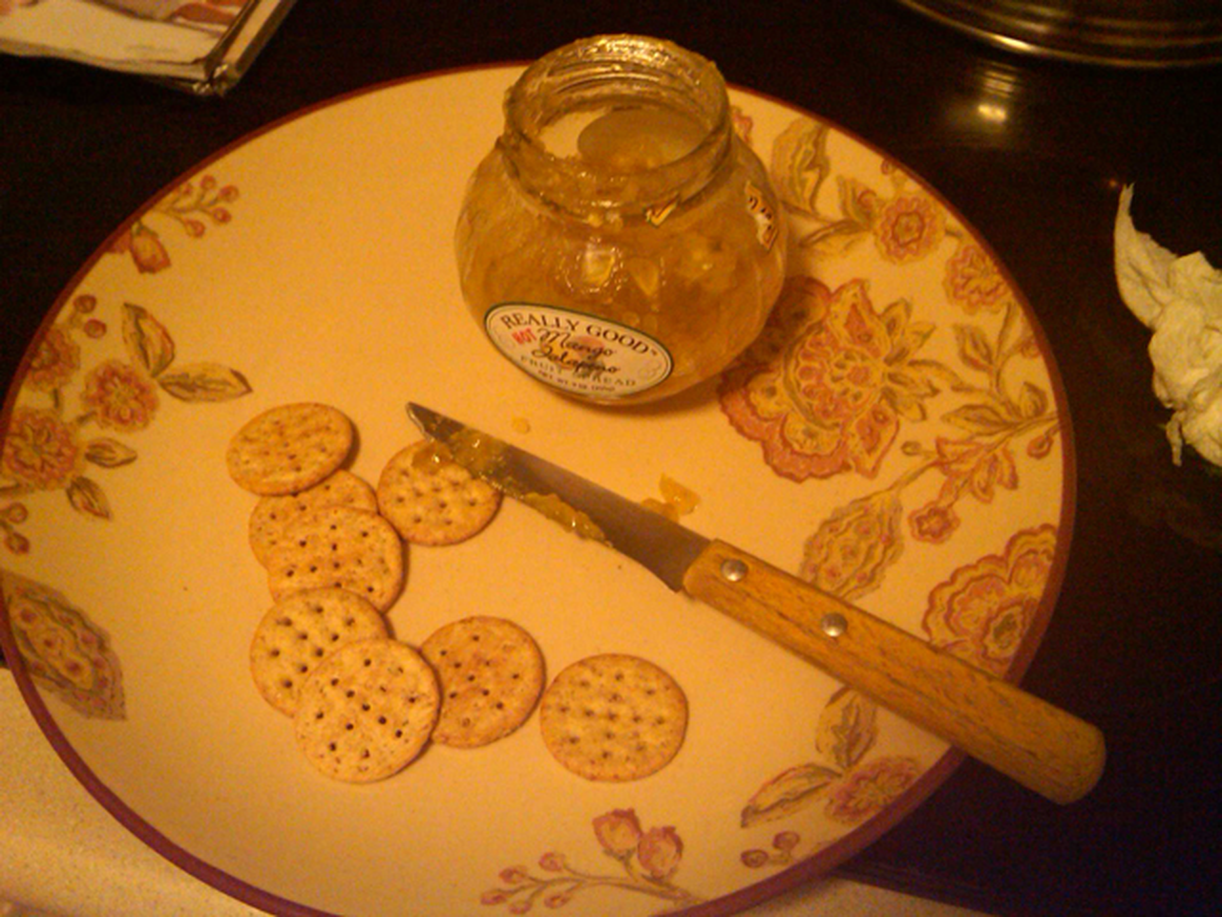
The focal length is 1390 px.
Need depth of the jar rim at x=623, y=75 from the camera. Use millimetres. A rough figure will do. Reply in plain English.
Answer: Its depth is about 369 mm.
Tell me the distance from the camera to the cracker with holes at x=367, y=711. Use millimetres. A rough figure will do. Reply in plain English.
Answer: About 345 mm from the camera.
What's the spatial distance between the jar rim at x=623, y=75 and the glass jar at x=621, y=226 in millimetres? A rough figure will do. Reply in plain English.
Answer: About 53 mm apart.
